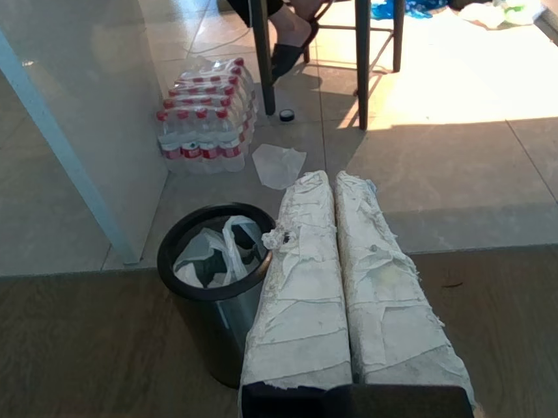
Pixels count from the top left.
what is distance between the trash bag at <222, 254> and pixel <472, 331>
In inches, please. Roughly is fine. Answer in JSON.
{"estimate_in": 23}
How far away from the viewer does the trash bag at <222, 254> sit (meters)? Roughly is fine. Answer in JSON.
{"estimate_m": 0.70}
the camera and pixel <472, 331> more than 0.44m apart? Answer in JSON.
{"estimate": true}
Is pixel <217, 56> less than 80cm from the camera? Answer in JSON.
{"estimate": false}
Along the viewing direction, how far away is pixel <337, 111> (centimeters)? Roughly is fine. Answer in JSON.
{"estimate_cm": 156}
